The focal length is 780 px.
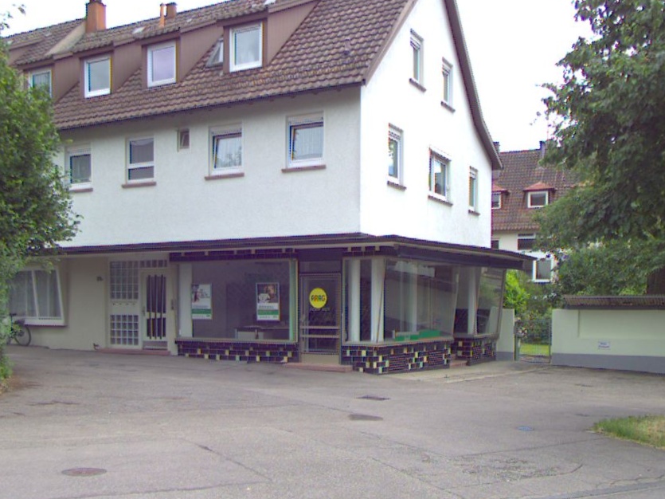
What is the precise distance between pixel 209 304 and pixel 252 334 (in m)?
3.30

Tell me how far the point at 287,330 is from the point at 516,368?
5.66 metres

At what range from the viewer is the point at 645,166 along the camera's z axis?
11542 millimetres

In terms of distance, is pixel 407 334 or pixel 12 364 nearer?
pixel 12 364

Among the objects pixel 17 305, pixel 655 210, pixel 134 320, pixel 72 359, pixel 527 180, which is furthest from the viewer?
pixel 527 180

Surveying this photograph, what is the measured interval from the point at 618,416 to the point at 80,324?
1497 cm

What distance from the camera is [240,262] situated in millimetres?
23244

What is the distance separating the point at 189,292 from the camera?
19.6m

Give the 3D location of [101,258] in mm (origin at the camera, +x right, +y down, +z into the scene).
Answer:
(-6379, 229, 21120)

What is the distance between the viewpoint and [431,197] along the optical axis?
2308cm

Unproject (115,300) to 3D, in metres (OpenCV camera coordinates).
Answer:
(-5.97, 1.32, 20.98)

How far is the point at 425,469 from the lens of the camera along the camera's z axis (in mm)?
7737

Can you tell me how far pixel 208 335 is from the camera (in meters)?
19.3

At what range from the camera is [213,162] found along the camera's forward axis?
1985 centimetres

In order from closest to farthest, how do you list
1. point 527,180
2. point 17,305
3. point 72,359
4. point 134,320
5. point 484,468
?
1. point 484,468
2. point 72,359
3. point 134,320
4. point 17,305
5. point 527,180

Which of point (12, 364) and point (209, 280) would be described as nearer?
point (12, 364)

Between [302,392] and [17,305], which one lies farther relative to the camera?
[17,305]

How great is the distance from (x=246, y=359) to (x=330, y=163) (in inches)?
187

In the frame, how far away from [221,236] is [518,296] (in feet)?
74.3

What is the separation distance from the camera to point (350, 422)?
10229mm

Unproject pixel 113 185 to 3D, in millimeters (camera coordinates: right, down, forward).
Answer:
(-5953, -1680, 20959)

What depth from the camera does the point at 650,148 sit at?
42.3ft

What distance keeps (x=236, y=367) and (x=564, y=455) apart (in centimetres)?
902
